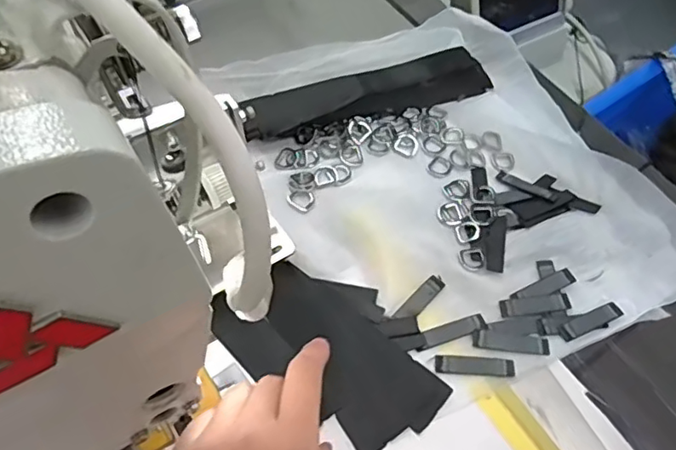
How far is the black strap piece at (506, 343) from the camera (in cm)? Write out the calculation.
Edges: (472, 337), (549, 346)
Real span ≈ 5.2 cm
Span in the image = √((549 - 472)² + (346 - 337)²) = 78 px
Focal length ≈ 580 px
Distance = focal length · real span / span in the image = 580 · 5.2 / 78 = 38.7 cm
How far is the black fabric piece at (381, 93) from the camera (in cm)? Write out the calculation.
Edges: (243, 128), (482, 67)
Real span ≈ 20.9 cm
Span in the image = √((482 - 243)² + (128 - 67)²) = 247 px
Distance = focal length · real span / span in the image = 580 · 20.9 / 247 = 49.1 cm
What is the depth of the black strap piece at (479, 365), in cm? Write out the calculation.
Edges: (434, 363), (515, 369)
Real span ≈ 5.2 cm
Span in the image = √((515 - 434)² + (369 - 363)²) = 81 px
Distance = focal length · real span / span in the image = 580 · 5.2 / 81 = 37.2 cm
